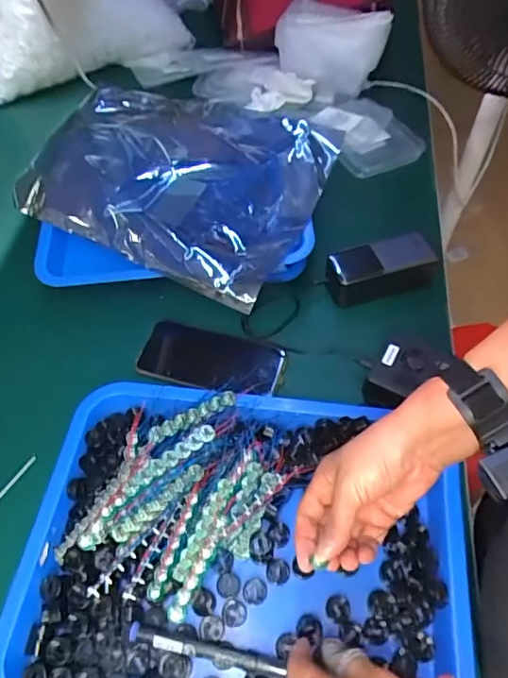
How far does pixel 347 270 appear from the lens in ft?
2.08

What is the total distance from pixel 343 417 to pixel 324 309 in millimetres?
165

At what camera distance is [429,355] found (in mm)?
568

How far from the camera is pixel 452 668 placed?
422 millimetres

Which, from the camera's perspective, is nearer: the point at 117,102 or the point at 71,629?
the point at 71,629

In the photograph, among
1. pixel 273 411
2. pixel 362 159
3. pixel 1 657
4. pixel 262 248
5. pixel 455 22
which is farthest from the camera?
pixel 362 159

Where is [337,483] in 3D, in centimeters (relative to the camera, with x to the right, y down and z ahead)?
(6.3, 11.0, 40.6)

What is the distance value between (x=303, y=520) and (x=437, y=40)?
637 mm

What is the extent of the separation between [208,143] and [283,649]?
558mm

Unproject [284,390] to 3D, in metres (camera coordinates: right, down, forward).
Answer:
(0.035, 0.058, 0.609)

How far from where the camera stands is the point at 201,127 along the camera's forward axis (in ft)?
2.26

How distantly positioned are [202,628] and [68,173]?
0.55 m

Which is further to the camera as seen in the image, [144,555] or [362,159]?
[362,159]

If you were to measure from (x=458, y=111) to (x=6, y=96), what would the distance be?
933 mm

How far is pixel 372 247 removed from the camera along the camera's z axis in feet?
2.14

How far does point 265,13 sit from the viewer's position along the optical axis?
2.580 ft

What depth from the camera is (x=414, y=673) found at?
436 millimetres

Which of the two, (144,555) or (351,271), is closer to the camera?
(144,555)

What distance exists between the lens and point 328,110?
85.3 cm

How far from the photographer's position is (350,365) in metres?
0.60

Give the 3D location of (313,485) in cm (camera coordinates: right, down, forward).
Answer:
(4.9, 12.0, 43.6)

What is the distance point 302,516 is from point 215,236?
33.7 centimetres

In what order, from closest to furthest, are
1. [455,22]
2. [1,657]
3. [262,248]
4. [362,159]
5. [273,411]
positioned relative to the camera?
1. [1,657]
2. [273,411]
3. [262,248]
4. [455,22]
5. [362,159]
